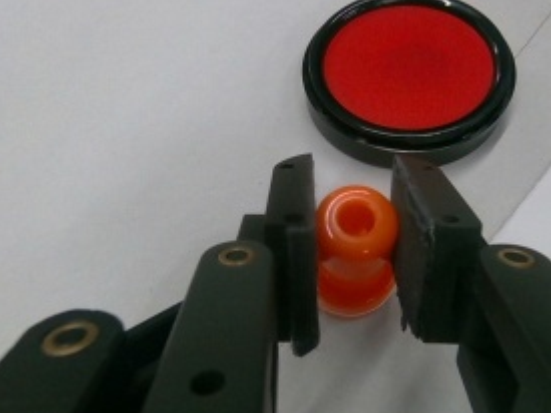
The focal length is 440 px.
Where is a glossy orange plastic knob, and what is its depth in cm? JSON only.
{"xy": [355, 213], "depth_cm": 10.4}
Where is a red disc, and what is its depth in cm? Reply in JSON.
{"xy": [409, 59], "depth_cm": 14.2}
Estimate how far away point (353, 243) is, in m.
0.100
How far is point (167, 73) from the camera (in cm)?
16.2
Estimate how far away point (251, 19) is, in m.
0.171
